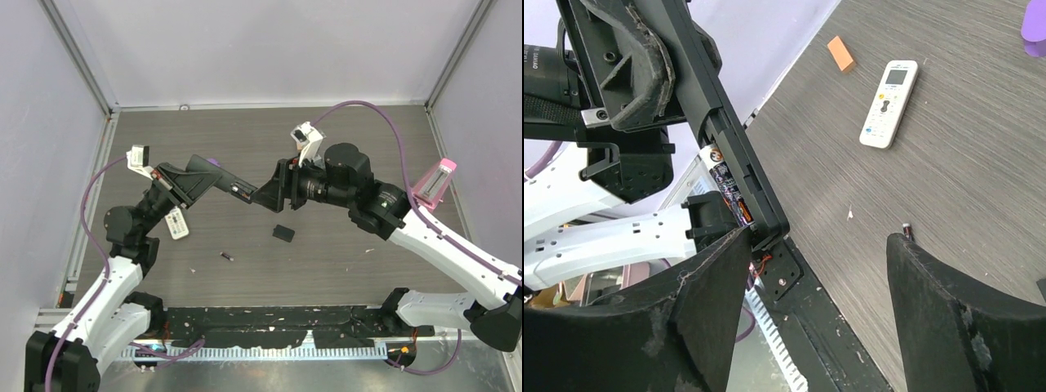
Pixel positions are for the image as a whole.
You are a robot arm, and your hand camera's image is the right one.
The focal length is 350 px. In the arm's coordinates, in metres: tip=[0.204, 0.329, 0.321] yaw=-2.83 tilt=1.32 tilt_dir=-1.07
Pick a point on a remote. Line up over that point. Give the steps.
Remote: pixel (889, 104)
Where the gripper would land: (817, 236)
Error right in the image: about -0.079 m, ignoring height (the point only appears right of the landing spot because of the viewpoint)
Error up in the image: about 0.263 m
Image right, in the arm's axes = (cos(yaw), sin(yaw)) = (cos(-2.83), sin(-2.83)) = (-0.952, -0.307)
Image up, in the arm's axes = (-sin(yaw), cos(yaw)) = (0.307, -0.952)
Move = error right * image right + error up * image up = -0.079 * (-0.952, -0.307) + 0.263 * (0.307, -0.952) = (0.156, -0.226) m
Target = tip + move = (0.204, 0.329) + (0.156, -0.226) = (0.360, 0.103) m
Distance to move = sqrt(0.156^2 + (-0.226)^2) = 0.275 m
Lined up to begin with (within 0.02 m)? 0.275 >= 0.02, so no
